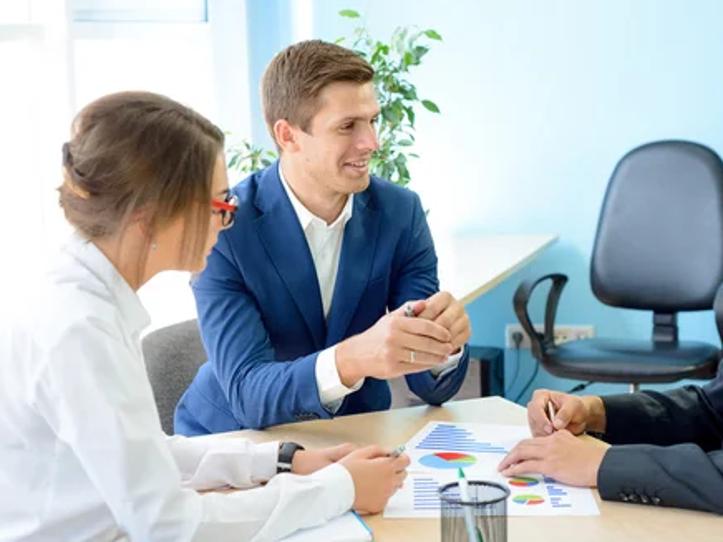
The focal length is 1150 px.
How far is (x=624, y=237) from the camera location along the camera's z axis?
406 centimetres

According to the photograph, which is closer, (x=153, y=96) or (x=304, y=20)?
(x=153, y=96)

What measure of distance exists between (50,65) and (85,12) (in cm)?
27

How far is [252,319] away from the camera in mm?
2219

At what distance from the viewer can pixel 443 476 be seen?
180 cm

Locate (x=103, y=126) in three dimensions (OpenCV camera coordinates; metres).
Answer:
(-0.33, -0.19, 1.51)

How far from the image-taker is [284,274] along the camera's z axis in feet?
7.47

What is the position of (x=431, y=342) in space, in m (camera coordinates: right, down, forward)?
(0.12, 0.13, 2.03)

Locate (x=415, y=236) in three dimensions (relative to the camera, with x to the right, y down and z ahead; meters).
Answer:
(0.11, -0.07, 2.45)

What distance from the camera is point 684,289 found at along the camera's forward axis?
13.0 ft

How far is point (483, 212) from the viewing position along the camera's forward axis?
4.53 m

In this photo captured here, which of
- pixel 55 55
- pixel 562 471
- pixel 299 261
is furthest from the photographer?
pixel 55 55

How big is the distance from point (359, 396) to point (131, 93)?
0.98m

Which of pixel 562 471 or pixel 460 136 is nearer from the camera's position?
pixel 562 471

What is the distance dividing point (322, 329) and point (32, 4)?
63.7 inches

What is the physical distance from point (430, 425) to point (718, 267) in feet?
6.89

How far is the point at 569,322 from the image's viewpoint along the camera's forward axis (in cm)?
447

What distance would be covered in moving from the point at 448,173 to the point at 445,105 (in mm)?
267

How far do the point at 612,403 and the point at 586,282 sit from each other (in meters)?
2.40

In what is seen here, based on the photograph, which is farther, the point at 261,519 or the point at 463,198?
the point at 463,198

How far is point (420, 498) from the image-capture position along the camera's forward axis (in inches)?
67.3

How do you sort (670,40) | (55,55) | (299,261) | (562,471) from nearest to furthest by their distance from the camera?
1. (562,471)
2. (299,261)
3. (55,55)
4. (670,40)

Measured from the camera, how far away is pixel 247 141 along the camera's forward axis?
13.9ft
